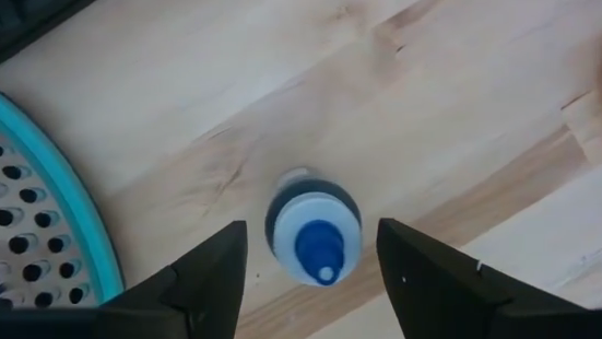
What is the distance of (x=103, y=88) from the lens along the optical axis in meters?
0.20

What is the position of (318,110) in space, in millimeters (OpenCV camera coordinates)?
(10, -33, 201)

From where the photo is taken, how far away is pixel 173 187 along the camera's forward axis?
20.0cm

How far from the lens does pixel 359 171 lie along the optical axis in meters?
0.20

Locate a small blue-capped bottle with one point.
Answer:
(313, 225)

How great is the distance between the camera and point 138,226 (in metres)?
0.20

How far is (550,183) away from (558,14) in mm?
94

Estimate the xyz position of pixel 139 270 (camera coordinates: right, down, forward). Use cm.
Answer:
(-9.5, 5.9, 20.2)

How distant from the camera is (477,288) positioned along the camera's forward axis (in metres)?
0.07

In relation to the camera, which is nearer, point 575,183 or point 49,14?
point 49,14

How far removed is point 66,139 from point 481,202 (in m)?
0.24

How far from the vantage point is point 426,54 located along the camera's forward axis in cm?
20.1

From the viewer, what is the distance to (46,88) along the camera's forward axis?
194mm

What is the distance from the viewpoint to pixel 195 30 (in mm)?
195

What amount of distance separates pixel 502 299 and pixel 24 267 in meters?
0.17

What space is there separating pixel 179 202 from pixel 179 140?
1.41 inches
